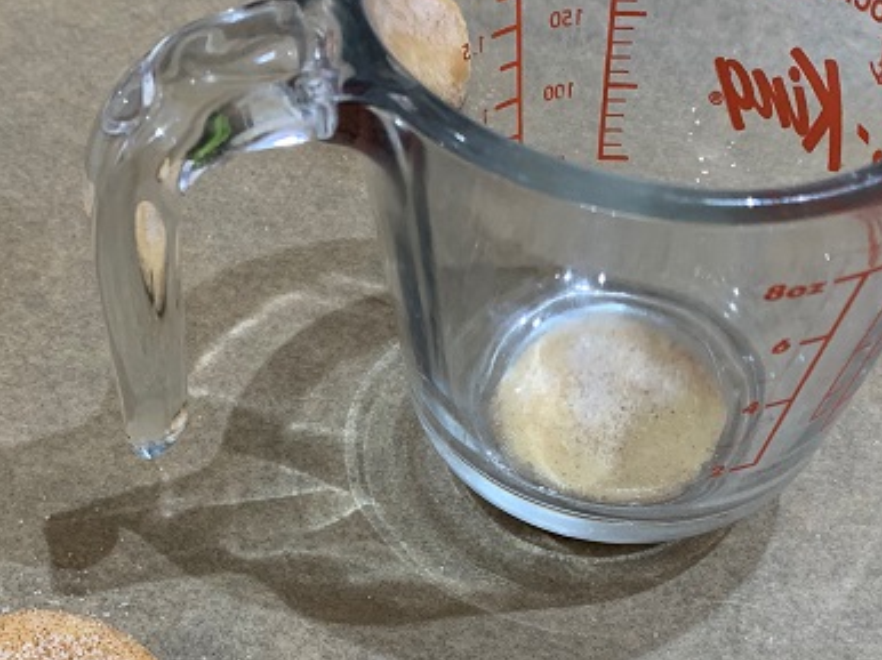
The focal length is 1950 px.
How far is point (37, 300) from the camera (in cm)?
36.5
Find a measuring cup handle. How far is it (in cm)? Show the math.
Position in the image: (172, 151)
Opposite edges: (131, 439), (263, 1)
Size in pixels = √((263 − 131)² + (439 − 1)²) = 457 px
True size ≈ 6.4 cm
Depth = focal length × true size ÷ size in pixels = 1950 × 6.4 ÷ 457 = 27.3 cm
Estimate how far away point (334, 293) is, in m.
0.38
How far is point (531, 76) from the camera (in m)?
0.35
